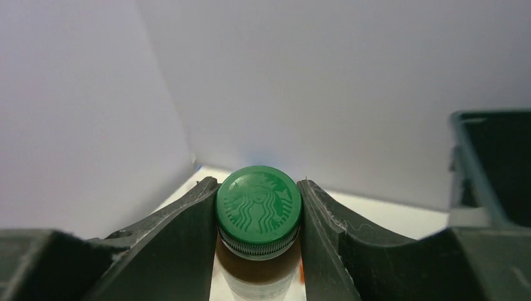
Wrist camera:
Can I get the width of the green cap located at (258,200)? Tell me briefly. The real-world width of the green cap located at (258,200) is close to 1.4 in.
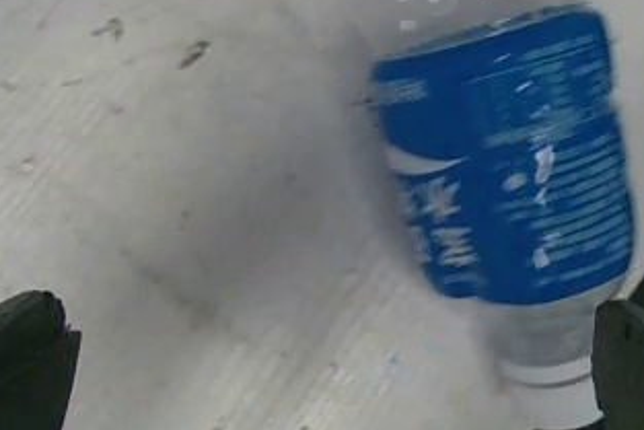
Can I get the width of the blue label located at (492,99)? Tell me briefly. The real-world width of the blue label located at (492,99) is close to 2.3 in.
